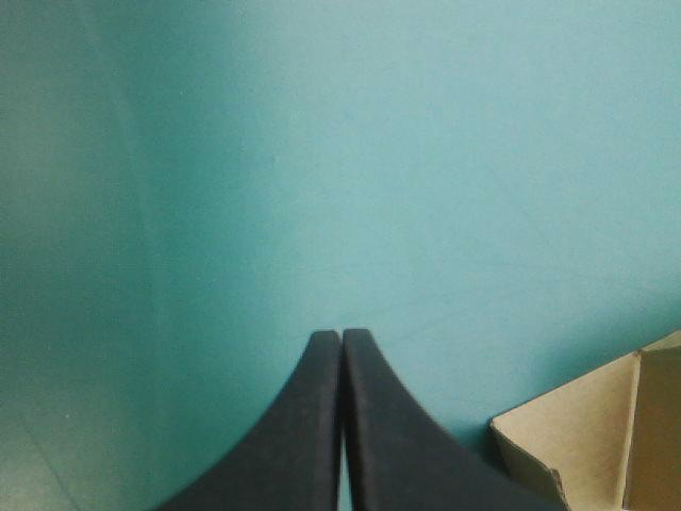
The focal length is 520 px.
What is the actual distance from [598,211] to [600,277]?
0.043 metres

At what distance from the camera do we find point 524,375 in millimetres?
298

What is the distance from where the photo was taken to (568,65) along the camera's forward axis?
364mm

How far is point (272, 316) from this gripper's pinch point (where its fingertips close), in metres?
0.170

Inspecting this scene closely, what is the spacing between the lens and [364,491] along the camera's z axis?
0.063m

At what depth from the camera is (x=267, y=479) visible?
6.5 centimetres

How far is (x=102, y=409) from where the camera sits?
0.262 m

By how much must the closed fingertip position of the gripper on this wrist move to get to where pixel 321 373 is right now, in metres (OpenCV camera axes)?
(-0.004, -0.006, -0.025)

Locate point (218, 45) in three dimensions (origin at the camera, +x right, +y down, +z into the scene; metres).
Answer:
(-0.072, -0.113, 0.323)

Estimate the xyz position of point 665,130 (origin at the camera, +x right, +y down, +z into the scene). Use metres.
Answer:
(0.221, -0.067, 0.358)

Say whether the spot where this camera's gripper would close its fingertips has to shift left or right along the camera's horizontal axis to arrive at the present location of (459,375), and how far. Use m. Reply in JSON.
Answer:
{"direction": "right", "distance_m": 0.066}

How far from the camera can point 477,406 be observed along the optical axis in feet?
0.949

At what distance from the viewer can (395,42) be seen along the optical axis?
13.70 inches

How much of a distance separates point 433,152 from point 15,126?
24.0cm

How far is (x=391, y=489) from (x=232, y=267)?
0.778ft

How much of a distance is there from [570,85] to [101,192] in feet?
1.001

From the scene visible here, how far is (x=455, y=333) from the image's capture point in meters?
0.299

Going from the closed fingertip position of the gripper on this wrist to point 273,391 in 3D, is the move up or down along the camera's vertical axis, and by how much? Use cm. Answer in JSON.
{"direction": "down", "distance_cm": 5.3}

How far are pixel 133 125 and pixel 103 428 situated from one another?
16.3 centimetres

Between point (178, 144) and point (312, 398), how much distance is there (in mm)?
246

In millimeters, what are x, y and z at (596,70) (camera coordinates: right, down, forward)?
(179, -109, 366)

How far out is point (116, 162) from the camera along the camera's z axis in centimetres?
29.6
